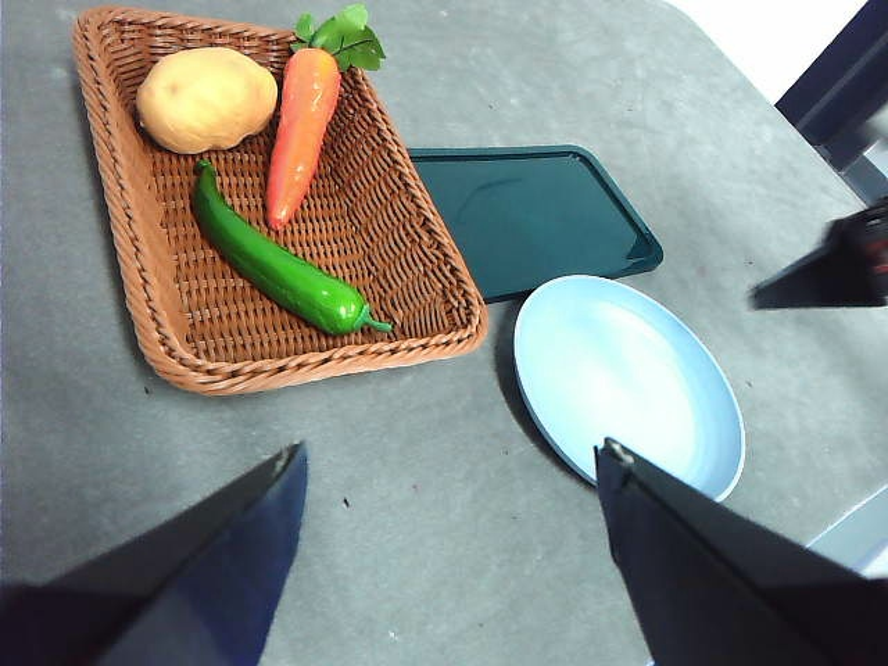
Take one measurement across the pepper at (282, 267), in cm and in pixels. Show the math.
True size ≈ 13.6 cm
Opposite edges: (194, 191), (355, 330)
Size in the image = √((355 − 194)² + (330 − 191)²) = 213 px
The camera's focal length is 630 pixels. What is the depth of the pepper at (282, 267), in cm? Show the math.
Depth = focal length × true size / size in the image = 630 × 13.6 / 213 = 40.2 cm
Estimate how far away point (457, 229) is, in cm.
51.2
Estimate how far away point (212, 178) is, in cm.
41.3
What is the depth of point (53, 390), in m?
0.318
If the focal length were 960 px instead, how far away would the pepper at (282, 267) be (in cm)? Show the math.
Depth = focal length × true size / size in the image = 960 × 13.6 / 213 = 61.3 cm
